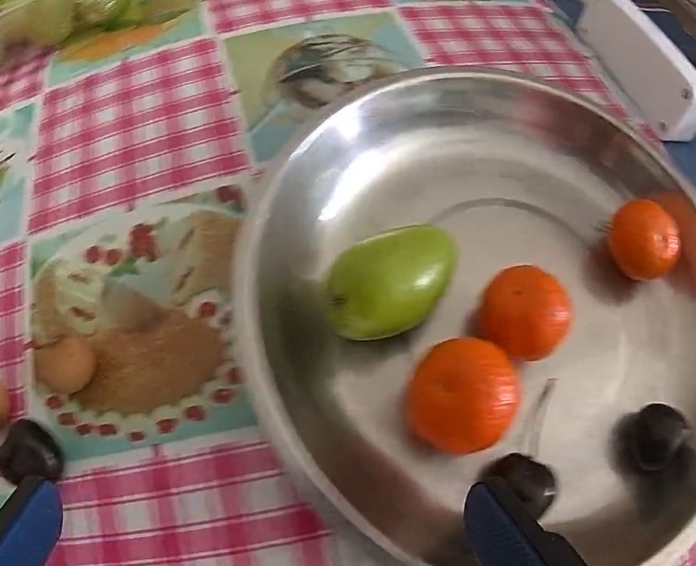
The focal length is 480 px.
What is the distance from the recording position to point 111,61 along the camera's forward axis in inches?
10.48

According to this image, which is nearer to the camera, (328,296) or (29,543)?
(29,543)

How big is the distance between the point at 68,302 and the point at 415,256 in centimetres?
15.3

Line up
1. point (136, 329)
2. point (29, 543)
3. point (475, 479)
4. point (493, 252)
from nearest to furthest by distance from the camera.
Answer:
point (29, 543), point (475, 479), point (136, 329), point (493, 252)

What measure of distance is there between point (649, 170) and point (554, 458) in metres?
0.151

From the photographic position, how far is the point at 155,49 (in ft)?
0.881

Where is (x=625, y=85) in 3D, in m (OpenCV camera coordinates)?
(0.197, -0.140, 0.270)

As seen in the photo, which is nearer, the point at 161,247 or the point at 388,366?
the point at 388,366

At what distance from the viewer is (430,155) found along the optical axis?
0.225m

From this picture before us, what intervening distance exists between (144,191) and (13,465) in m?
0.143

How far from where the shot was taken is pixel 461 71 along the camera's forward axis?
21.5cm

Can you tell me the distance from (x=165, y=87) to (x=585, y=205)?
0.241 m

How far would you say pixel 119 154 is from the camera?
9.11 inches

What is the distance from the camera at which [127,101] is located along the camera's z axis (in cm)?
24.8

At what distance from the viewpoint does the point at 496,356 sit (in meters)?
0.152

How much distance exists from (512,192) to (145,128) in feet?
0.640

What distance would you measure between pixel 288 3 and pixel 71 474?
31.2cm

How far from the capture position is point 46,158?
0.231 meters

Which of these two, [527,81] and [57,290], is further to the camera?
[527,81]

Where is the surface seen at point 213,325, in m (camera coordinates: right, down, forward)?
(-0.055, 0.017, 0.189)

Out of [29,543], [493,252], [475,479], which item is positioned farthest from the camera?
[493,252]

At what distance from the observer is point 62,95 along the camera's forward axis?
0.834 ft

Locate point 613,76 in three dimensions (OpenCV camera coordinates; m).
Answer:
(0.194, -0.149, 0.278)
